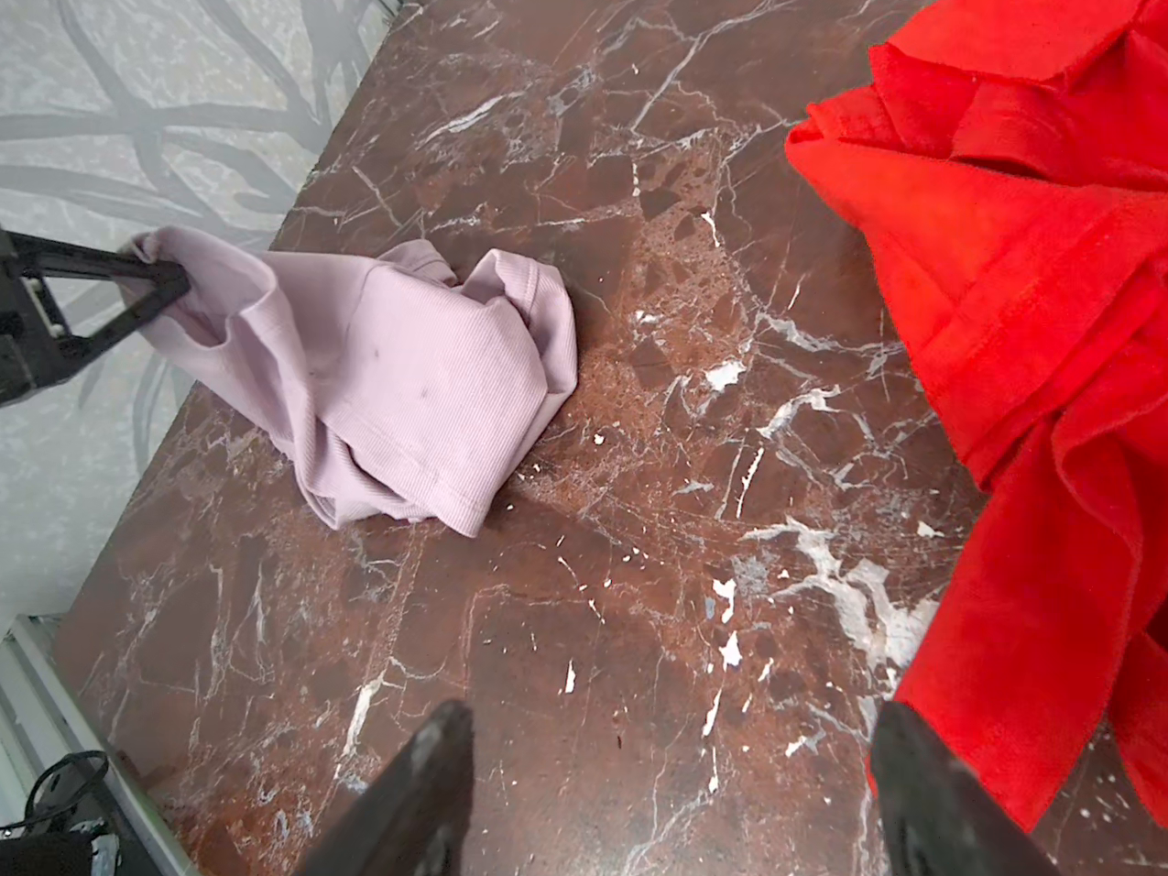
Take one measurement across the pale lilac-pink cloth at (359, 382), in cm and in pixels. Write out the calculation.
True size ≈ 20.7 cm
Opposite edges: (191, 374), (569, 394)
Size in the image = √((569 − 191)² + (394 − 374)²) = 379 px
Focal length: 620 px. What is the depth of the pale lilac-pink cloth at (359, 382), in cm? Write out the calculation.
Distance = focal length × true size / size in the image = 620 × 20.7 / 379 = 33.9 cm
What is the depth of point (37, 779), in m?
0.426
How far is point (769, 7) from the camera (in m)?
0.416
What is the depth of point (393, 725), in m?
0.334
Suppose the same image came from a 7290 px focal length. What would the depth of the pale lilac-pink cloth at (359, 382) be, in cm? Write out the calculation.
Distance = focal length × true size / size in the image = 7290 × 20.7 / 379 = 398.2 cm
